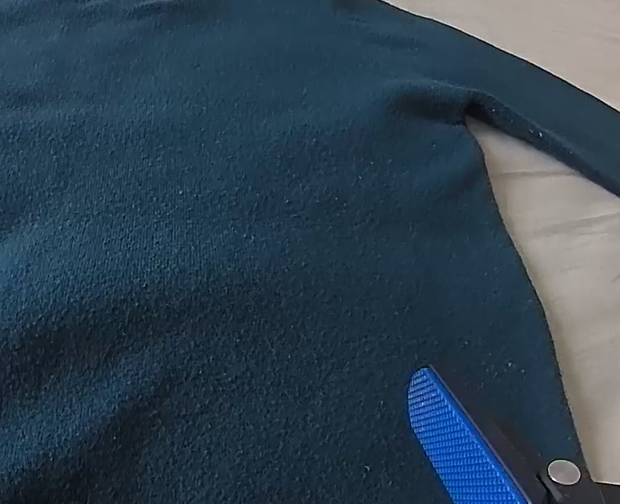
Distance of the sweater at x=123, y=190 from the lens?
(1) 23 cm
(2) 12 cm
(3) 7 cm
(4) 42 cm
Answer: 1
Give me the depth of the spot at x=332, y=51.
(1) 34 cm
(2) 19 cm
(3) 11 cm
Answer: 1
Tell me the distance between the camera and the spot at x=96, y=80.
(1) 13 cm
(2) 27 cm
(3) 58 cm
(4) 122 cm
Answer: 2
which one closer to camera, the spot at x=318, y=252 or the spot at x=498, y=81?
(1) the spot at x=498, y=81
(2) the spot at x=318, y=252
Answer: 2
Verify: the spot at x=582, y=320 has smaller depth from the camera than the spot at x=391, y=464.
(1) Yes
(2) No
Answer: 2
